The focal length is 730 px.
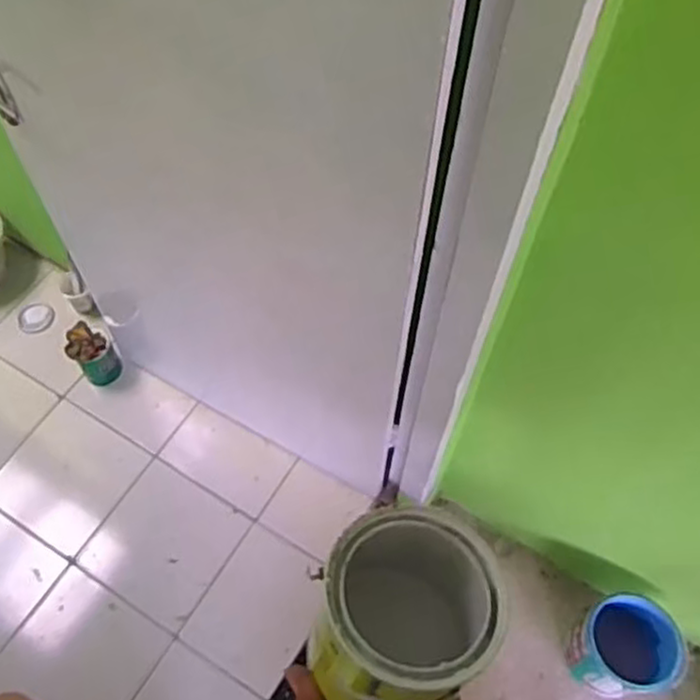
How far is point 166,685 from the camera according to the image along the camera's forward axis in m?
1.622

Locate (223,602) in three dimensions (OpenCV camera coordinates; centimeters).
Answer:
(-29.8, 59.2, 171.2)

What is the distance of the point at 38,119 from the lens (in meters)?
1.248

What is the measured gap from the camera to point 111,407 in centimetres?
197.4

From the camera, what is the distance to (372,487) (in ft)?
5.789

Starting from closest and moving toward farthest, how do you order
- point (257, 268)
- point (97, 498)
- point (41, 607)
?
point (257, 268)
point (41, 607)
point (97, 498)

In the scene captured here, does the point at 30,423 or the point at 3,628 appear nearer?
the point at 3,628

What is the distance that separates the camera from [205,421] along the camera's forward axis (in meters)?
1.923

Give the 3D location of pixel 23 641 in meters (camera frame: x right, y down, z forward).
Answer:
(-0.748, 0.668, 1.663)

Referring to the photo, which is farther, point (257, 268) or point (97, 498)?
point (97, 498)

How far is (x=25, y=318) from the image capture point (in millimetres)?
2092

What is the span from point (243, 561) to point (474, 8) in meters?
1.419

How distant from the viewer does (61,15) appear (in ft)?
3.541

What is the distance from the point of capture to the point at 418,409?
1345mm

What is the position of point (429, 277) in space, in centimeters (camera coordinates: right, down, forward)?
(11.3, -10.3, 103.8)

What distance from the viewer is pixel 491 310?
3.310 ft

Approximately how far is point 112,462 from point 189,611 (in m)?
0.457

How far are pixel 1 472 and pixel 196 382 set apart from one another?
55.4 cm

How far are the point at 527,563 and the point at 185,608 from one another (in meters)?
0.825

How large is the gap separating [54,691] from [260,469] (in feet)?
2.193

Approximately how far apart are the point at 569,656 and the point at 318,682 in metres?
1.372

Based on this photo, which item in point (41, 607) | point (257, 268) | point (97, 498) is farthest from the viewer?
point (97, 498)

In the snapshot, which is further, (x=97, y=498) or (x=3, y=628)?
(x=97, y=498)
